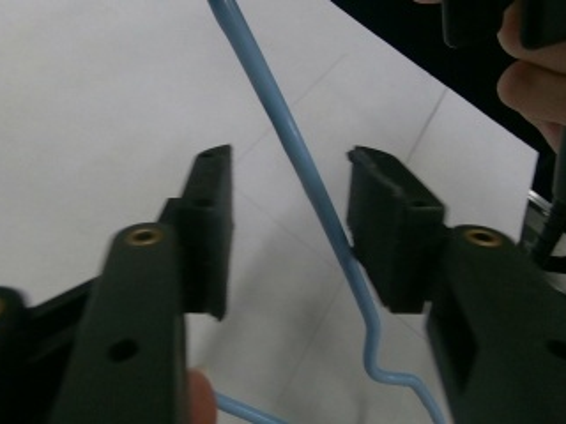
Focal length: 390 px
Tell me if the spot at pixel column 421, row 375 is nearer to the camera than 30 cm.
yes
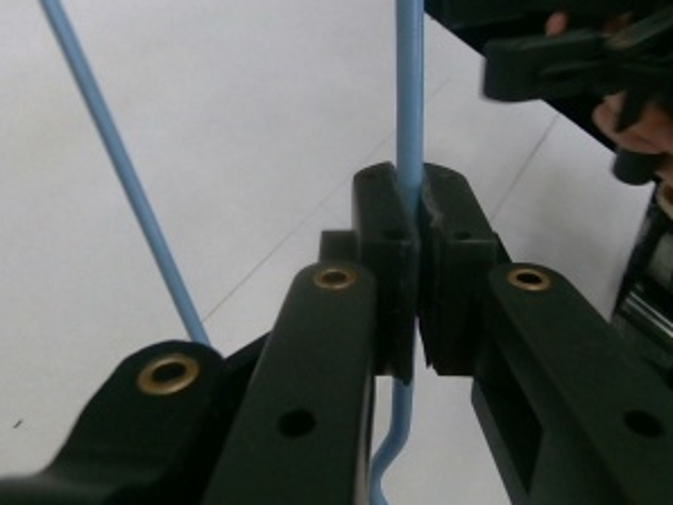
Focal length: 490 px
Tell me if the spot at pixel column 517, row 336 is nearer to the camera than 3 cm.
no
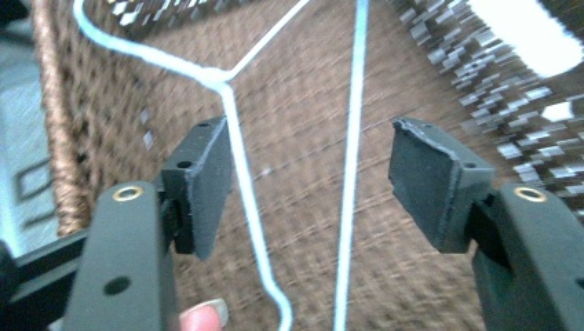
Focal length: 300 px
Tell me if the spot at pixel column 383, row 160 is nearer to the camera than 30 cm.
yes
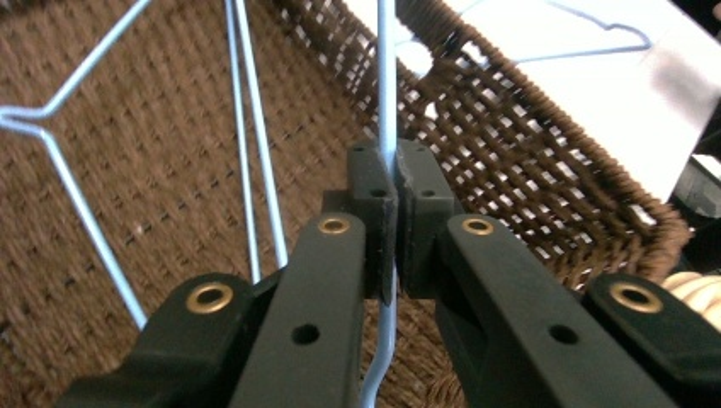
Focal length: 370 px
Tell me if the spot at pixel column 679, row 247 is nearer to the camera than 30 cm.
yes
